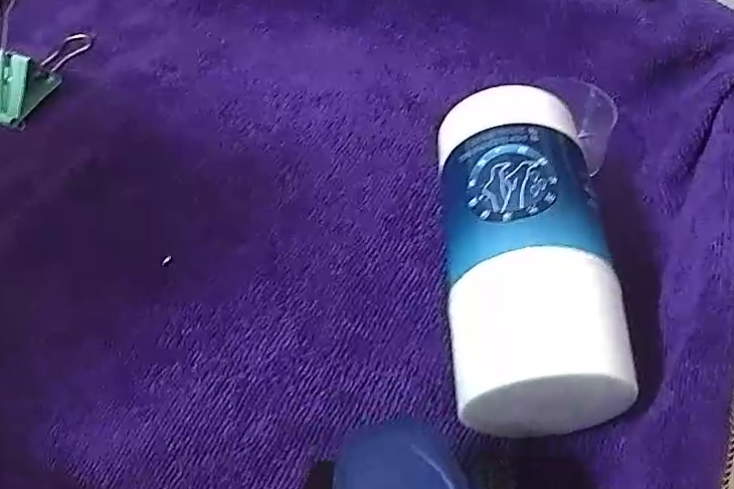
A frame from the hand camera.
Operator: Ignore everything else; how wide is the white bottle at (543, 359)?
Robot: around 3.2 centimetres
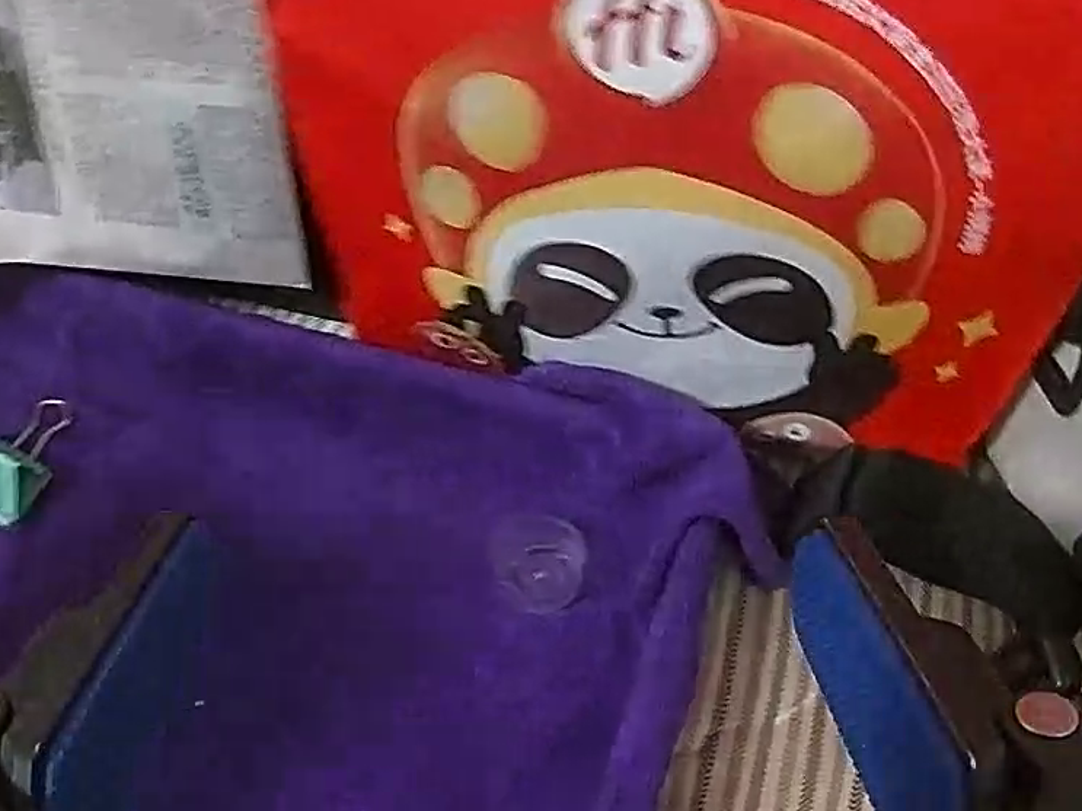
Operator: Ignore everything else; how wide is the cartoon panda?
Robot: around 14.5 centimetres
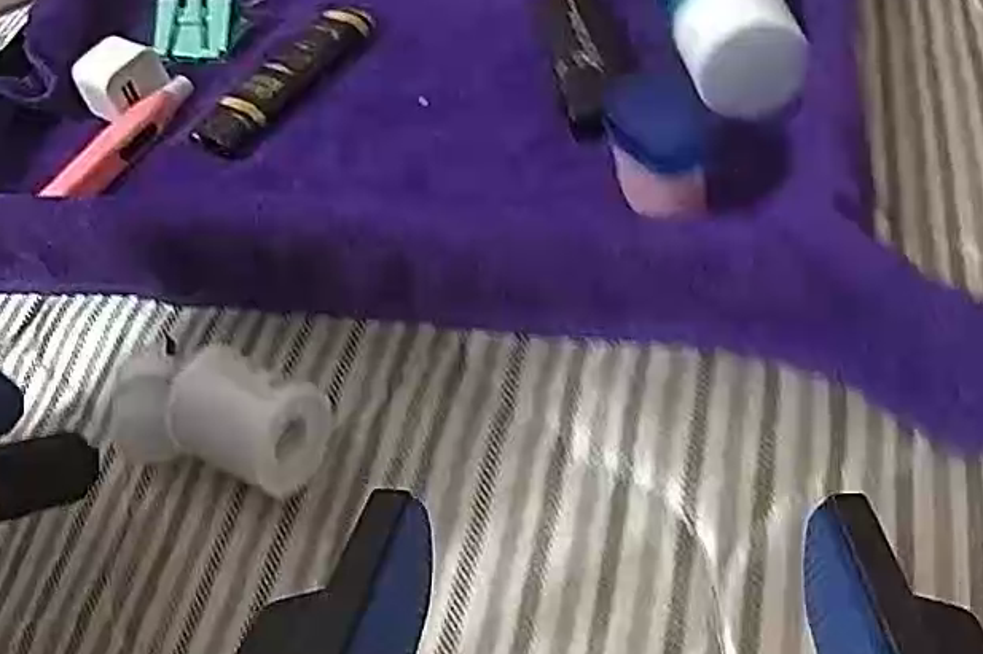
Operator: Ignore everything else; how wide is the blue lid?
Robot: around 2.6 centimetres
